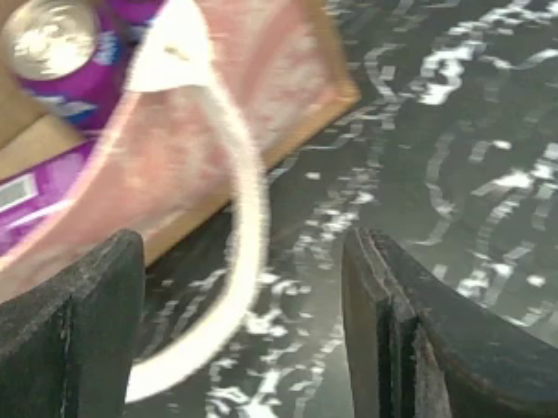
<question>How far from the camera would you say the surface at (178,316) is in cm?</question>
<answer>47.0 centimeters</answer>
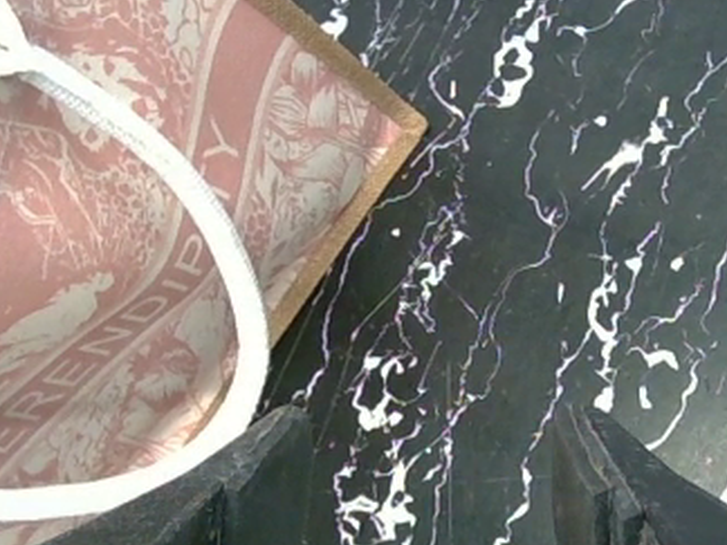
<question>How far from the camera would you say the surface at (694,330) is in cm?</question>
<answer>40.3 centimeters</answer>
